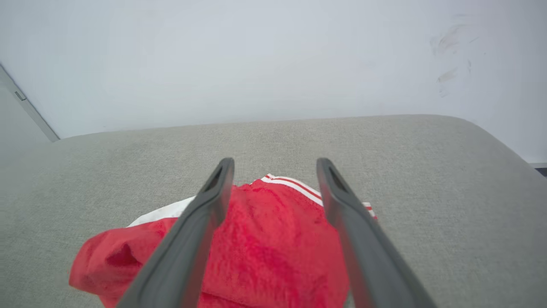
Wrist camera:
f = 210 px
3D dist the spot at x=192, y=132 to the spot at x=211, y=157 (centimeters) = 13.8
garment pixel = x=273, y=248
